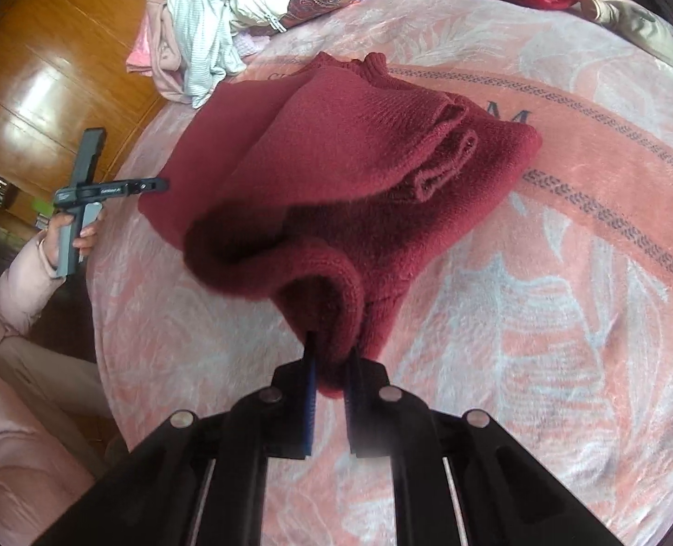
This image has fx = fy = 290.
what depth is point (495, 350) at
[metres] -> 0.144 metres
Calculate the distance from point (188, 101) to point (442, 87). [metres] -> 0.643 metres
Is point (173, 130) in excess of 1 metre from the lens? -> Nope
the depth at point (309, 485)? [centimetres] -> 15.9 centimetres
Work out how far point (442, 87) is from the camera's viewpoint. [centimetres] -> 22.5 centimetres
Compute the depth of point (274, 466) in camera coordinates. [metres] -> 0.175 metres
